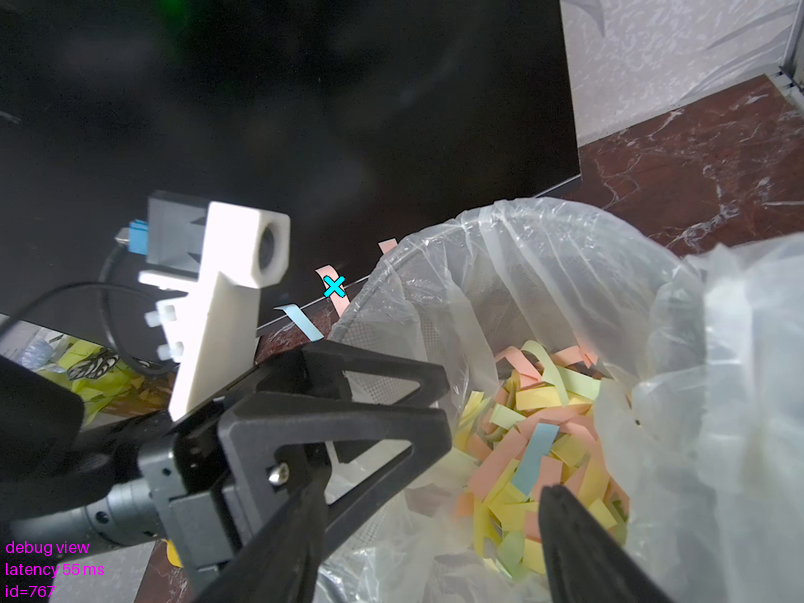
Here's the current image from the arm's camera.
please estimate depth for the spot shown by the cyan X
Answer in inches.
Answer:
15.6 inches or so.
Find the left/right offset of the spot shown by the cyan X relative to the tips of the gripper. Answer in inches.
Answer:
Around 4.5 inches left.
